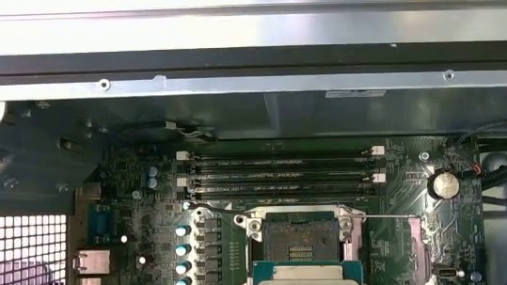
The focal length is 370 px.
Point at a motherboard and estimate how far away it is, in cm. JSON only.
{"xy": [184, 216], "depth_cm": 29.4}
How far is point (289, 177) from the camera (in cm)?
29.4
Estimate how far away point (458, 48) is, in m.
0.15
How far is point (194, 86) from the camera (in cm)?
14.9
